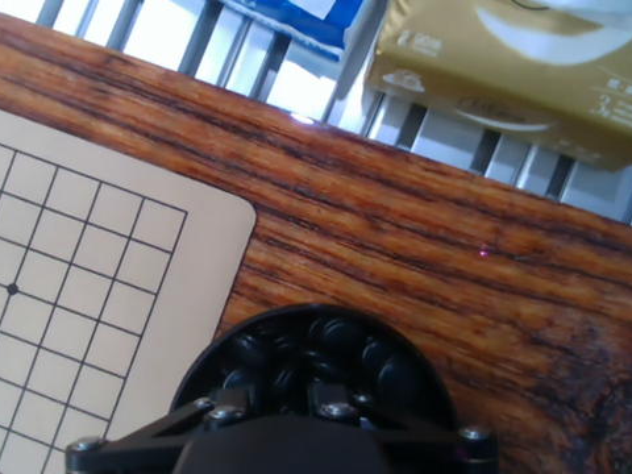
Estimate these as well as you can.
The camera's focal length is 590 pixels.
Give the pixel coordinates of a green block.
This photo doesn't show any green block.

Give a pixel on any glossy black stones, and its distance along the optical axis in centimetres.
column 315, row 345, 26.2cm

